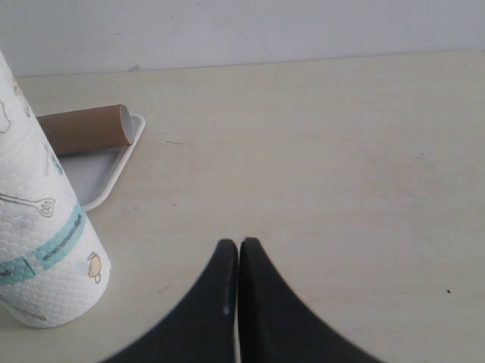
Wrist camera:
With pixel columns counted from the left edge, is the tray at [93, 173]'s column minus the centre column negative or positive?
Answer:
negative
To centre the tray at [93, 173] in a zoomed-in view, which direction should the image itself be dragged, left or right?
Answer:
right
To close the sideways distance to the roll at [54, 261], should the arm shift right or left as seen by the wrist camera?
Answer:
left
